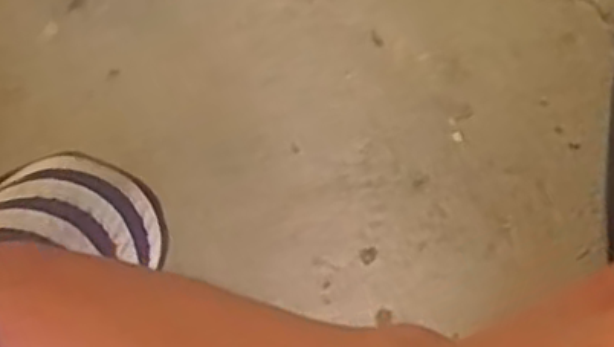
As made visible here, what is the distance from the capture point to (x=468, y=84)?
104.7 cm

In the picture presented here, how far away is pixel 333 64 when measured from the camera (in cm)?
105.5

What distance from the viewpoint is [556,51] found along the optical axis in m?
1.069

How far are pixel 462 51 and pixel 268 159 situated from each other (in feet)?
0.873

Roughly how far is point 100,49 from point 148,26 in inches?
2.54

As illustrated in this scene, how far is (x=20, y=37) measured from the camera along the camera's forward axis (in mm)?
1041

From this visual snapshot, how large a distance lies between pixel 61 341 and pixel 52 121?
0.672 m

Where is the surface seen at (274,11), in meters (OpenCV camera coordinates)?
(-0.039, -0.191, 1.095)

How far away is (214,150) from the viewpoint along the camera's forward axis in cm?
99.1

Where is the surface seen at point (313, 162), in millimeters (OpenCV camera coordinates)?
(7, -11, 991)

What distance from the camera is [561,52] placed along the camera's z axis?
1.065 meters

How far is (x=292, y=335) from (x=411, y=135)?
716mm

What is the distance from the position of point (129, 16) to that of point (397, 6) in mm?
317

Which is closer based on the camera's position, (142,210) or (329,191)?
(142,210)

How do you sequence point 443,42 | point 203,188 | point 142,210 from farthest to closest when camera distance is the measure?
1. point 443,42
2. point 203,188
3. point 142,210

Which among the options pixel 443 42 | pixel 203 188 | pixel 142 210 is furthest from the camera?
pixel 443 42

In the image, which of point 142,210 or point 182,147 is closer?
point 142,210

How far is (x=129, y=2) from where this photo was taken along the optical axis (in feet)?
3.561

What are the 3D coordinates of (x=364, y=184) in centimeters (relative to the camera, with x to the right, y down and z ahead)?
(6.1, 1.1, 97.7)

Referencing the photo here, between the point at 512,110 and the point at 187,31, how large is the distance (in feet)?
1.256

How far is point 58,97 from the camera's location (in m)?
1.011

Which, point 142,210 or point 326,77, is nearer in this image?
point 142,210

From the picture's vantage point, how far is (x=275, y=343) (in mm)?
306
